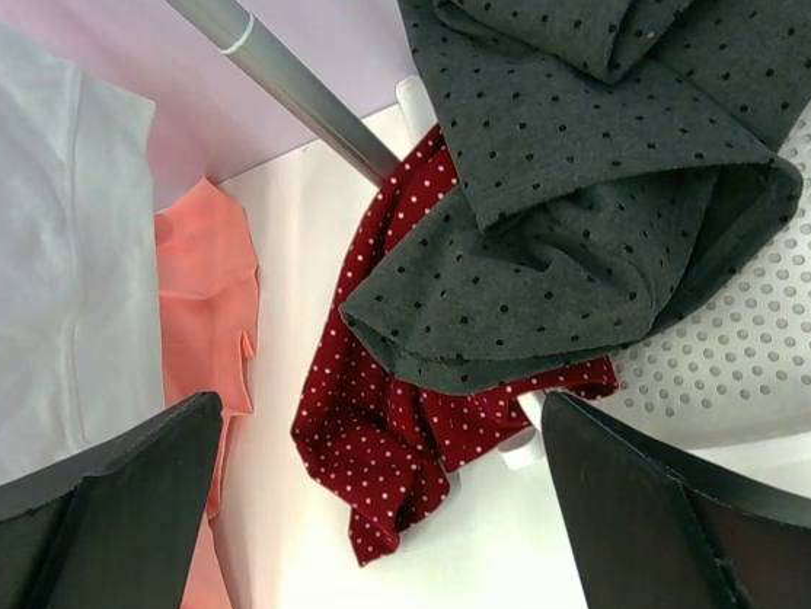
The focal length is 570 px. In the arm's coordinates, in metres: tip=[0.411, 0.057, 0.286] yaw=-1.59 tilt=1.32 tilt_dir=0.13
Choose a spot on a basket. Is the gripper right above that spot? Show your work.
Basket: pixel (746, 354)
Where the gripper would land: (602, 506)
Error right in the image: about 0.098 m
Error up in the image: about 0.080 m
Image right, in the arm's axes = (cos(yaw), sin(yaw)) = (cos(-1.59), sin(-1.59)) = (-0.019, -1.000)
Image up, in the arm's axes = (-sin(yaw), cos(yaw)) = (1.000, -0.019)
Move = error right * image right + error up * image up = 0.098 * (-0.019, -1.000) + 0.080 * (1.000, -0.019) = (0.078, -0.100) m
Goal = tip + move = (0.411, 0.057) + (0.078, -0.100) = (0.489, -0.043) m
Distance to move = sqrt(0.078^2 + (-0.100)^2) = 0.127 m
Lined up (within 0.02 m)? 0.127 >= 0.02, so no
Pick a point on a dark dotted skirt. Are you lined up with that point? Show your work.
Dark dotted skirt: pixel (571, 194)
Where the gripper would land: (602, 506)
Error right in the image: about 0.033 m, ignoring height (the point only appears left of the landing spot because of the viewpoint)
Error up in the image: about 0.144 m
Image right, in the arm's axes = (cos(yaw), sin(yaw)) = (cos(-1.59), sin(-1.59)) = (-0.019, -1.000)
Image up, in the arm's axes = (-sin(yaw), cos(yaw)) = (1.000, -0.019)
Move = error right * image right + error up * image up = 0.033 * (-0.019, -1.000) + 0.144 * (1.000, -0.019) = (0.143, -0.036) m
Goal = tip + move = (0.411, 0.057) + (0.143, -0.036) = (0.554, 0.021) m
Distance to move = sqrt(0.143^2 + (-0.036)^2) = 0.147 m
Lined up (within 0.02 m)? 0.147 >= 0.02, so no
